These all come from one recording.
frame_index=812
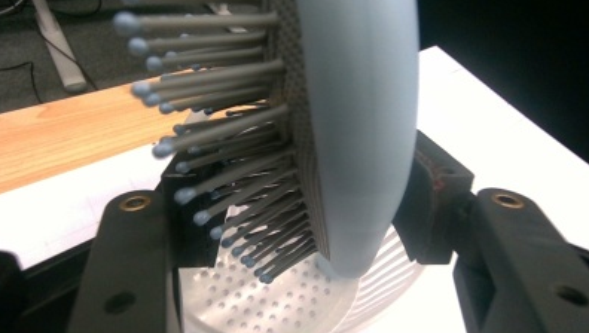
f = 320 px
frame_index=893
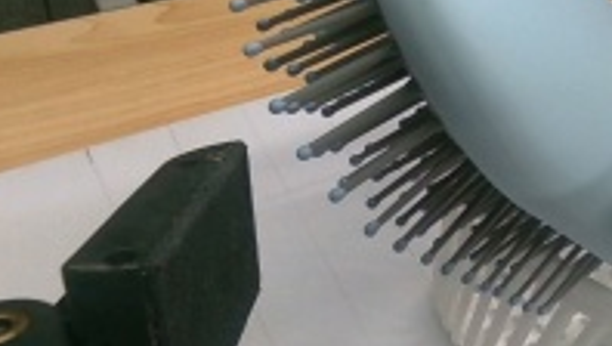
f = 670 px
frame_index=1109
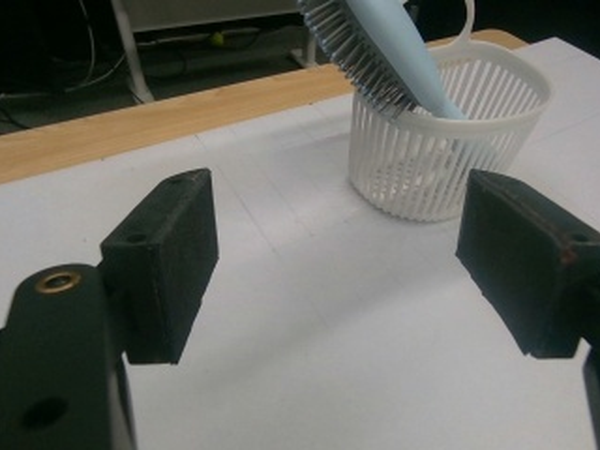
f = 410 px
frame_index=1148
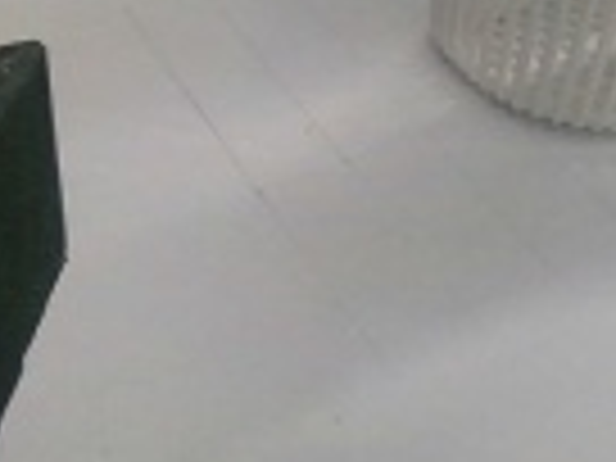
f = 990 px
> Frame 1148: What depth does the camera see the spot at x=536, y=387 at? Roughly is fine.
255 mm
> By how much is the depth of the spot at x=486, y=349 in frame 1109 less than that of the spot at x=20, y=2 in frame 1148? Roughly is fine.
110 mm
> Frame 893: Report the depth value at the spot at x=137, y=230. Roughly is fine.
86 mm
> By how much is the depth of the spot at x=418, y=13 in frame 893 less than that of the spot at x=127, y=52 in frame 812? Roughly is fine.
1202 mm
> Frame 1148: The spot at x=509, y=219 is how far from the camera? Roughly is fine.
291 mm
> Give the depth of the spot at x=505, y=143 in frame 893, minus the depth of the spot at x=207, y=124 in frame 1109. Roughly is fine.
-327 mm
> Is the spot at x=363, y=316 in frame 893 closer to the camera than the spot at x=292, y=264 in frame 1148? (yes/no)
Yes
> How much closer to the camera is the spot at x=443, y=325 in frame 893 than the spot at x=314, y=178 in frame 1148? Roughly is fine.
75 mm
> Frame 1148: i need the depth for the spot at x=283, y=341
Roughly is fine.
259 mm
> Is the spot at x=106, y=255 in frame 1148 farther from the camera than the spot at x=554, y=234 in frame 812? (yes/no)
Yes
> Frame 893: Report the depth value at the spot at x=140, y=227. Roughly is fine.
87 mm
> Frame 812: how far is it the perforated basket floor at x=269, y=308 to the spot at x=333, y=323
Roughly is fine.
44 mm
